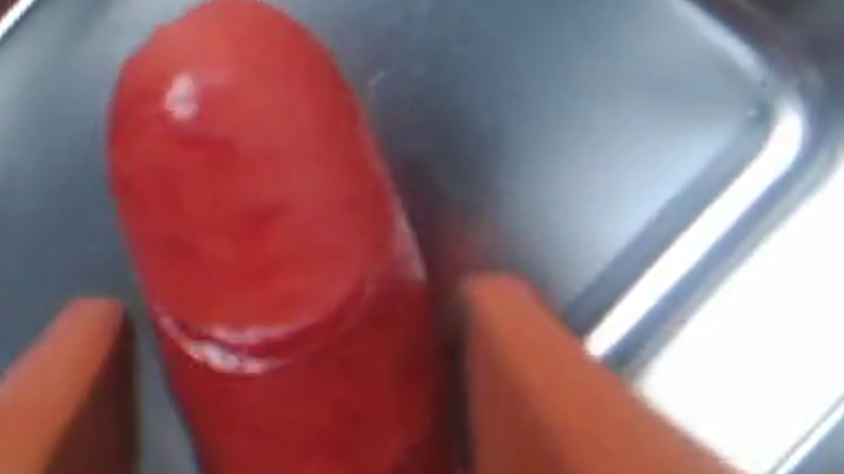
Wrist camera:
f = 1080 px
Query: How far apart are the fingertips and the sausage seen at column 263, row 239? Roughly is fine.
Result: approximately 3 centimetres
